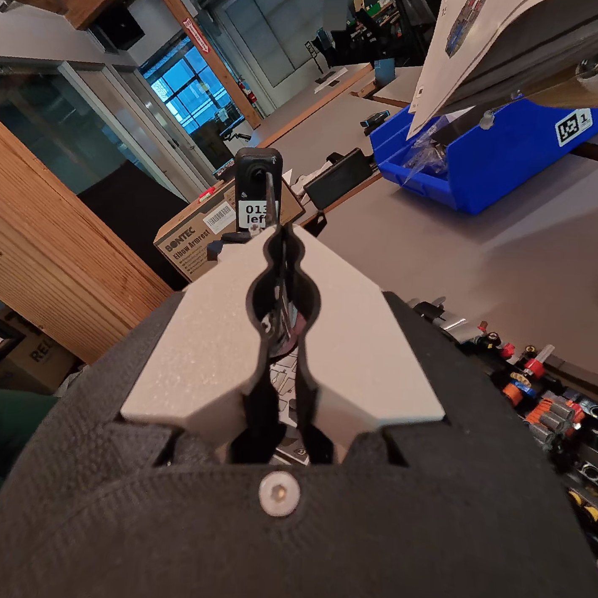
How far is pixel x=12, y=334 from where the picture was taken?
0.633 meters, roughly.
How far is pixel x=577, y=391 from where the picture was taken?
0.225 meters, roughly.
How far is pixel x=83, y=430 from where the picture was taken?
0.063 meters, roughly.
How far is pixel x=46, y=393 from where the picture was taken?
2.543 meters, roughly.
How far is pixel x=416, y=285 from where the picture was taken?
0.384 meters, roughly.
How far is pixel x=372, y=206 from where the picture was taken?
0.570 meters, roughly.
